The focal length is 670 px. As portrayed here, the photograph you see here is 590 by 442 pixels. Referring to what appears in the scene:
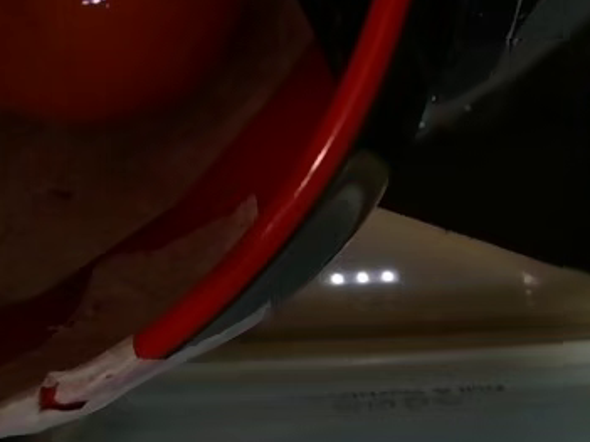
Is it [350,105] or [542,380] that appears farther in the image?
[542,380]

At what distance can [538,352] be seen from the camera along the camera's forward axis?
1.887 feet

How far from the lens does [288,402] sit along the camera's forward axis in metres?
0.548

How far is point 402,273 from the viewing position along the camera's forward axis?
65.7 centimetres

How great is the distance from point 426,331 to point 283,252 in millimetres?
613

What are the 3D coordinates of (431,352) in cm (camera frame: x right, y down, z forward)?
(11.9, 11.5, 58.3)

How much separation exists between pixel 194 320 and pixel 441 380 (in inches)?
20.60

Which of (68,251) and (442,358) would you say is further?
(442,358)

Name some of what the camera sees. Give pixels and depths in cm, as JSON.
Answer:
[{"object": "red container", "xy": [352, 106], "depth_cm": 5.8}]

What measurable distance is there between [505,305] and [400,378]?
6.23 inches

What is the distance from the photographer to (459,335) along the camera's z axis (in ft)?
2.089

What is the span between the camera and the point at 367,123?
5.9 centimetres

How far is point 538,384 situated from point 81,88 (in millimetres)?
530

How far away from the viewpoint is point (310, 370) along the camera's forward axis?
576 mm

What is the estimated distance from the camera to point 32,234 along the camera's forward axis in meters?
0.137

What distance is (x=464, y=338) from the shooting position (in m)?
0.622

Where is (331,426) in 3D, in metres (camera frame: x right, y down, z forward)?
(0.027, 0.147, 0.483)

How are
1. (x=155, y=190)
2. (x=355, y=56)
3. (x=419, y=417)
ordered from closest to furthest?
(x=355, y=56)
(x=155, y=190)
(x=419, y=417)
